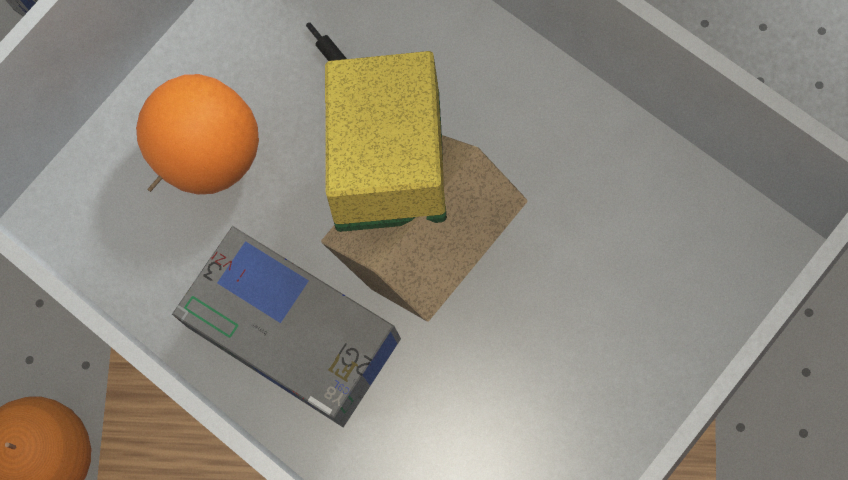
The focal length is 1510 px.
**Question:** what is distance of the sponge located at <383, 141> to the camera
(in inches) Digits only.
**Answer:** 30.3

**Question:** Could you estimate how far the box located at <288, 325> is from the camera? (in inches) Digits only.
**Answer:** 31.9

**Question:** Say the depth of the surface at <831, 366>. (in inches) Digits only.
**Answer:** 32.2

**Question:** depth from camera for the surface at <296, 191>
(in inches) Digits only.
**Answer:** 34.2

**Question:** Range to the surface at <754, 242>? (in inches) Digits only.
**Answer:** 32.9

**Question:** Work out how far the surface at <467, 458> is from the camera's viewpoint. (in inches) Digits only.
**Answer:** 32.2

